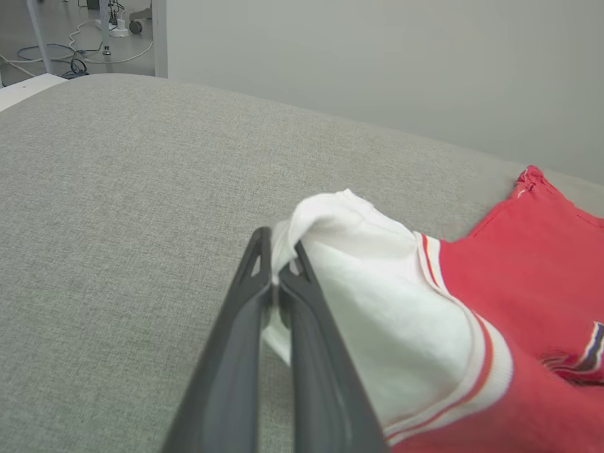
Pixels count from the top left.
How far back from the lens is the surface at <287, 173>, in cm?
About 28.1 centimeters.
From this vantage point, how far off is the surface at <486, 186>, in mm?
Roughly 357 millimeters from the viewpoint.
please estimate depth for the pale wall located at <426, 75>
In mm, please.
Maybe 604 millimeters.
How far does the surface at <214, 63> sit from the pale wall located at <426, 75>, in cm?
My estimate is 42.4 centimeters.
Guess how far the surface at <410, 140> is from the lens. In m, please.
Around 0.418 meters.
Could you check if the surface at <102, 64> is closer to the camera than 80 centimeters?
No
